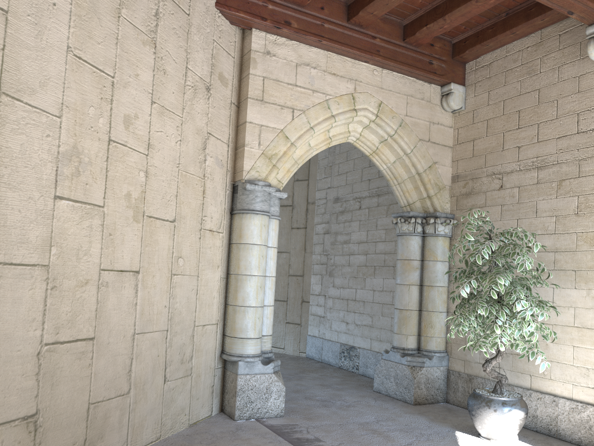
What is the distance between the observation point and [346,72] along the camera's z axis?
433 cm

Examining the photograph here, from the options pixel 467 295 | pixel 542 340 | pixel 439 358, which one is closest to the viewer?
pixel 467 295

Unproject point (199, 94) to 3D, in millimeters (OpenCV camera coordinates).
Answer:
(-663, -1031, 3488)

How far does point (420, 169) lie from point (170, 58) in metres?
2.50

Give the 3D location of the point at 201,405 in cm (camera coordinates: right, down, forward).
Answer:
(-68, 112, 366)

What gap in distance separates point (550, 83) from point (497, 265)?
60.6 inches

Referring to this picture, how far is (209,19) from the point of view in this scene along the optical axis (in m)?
3.59

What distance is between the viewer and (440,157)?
15.8ft

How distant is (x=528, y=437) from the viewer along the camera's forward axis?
12.2ft

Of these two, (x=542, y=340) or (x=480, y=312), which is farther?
(x=542, y=340)

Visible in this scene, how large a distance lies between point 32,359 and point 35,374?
0.24 ft

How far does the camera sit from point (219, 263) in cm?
384

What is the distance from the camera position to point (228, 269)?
3.94 m

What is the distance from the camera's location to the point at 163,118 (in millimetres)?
3113

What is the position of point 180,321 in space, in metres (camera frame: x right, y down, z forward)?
(-0.76, 0.49, 3.36)

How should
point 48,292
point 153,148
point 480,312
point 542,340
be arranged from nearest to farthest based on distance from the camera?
point 48,292 → point 153,148 → point 480,312 → point 542,340

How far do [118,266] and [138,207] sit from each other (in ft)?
1.22

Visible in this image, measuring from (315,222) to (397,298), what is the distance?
247cm

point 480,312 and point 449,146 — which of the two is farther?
point 449,146

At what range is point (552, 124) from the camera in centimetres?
399

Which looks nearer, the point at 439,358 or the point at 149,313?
the point at 149,313

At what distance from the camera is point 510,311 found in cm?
341

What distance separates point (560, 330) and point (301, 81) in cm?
274
